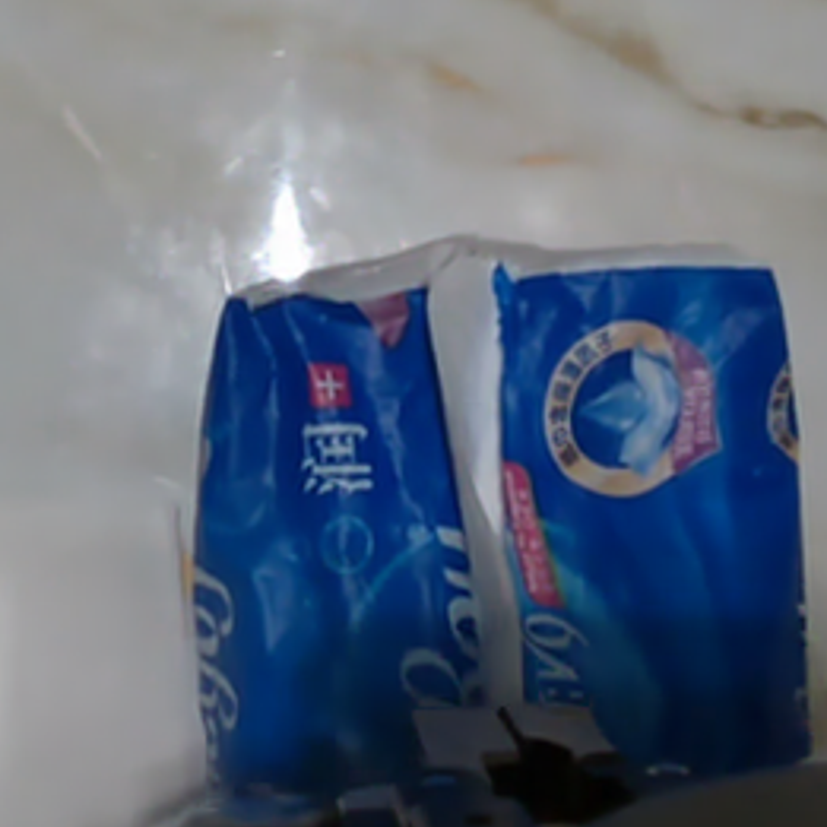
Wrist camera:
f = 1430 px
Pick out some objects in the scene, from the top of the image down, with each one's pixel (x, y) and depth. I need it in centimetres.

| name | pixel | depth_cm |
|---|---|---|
| blue tissue pack | [647, 419] | 24.6 |
| blue tissue pack | [331, 594] | 25.1 |

